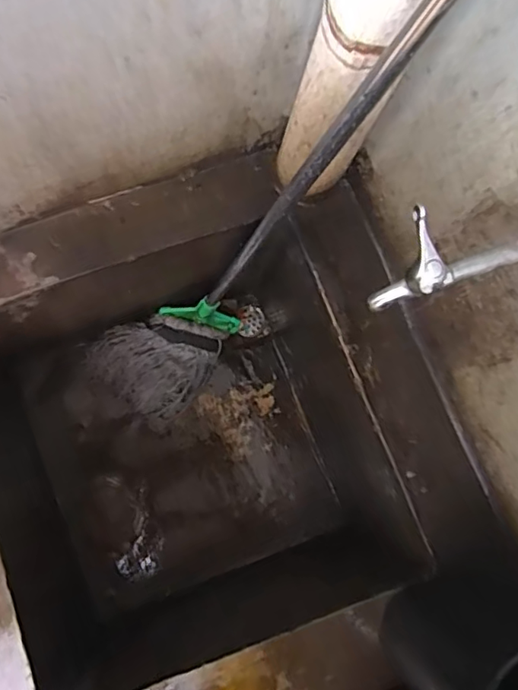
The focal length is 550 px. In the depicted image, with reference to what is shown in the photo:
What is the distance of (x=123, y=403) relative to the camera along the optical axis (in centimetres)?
127.0

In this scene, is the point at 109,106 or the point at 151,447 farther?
the point at 151,447

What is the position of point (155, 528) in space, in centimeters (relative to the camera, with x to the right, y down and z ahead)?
(-24.3, 40.9, 122.5)

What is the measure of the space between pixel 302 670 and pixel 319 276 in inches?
22.43

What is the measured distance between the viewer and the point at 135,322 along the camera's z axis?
121.2cm

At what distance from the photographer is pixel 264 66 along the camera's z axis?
0.677 metres

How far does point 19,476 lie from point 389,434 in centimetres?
73.0

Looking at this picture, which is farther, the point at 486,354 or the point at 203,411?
the point at 203,411

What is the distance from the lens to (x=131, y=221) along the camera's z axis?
0.856 meters

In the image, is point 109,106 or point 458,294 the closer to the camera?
point 109,106

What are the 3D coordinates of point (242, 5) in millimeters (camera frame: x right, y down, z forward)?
(-22, -356, 566)

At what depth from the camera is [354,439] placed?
4.110ft

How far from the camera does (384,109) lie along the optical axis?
734 millimetres

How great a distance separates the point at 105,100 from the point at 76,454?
2.798 ft

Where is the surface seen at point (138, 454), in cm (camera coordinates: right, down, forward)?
(-29.0, 25.2, 126.0)

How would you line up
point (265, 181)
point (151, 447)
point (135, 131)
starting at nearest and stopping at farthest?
point (135, 131) → point (265, 181) → point (151, 447)

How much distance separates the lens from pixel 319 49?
0.607 metres

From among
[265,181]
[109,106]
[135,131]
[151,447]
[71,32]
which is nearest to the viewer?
[71,32]

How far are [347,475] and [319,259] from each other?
1.874 feet

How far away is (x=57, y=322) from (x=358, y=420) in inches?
26.97

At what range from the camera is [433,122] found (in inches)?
26.30

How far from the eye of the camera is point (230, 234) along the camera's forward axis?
2.967 feet

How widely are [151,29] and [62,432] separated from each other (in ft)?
3.062
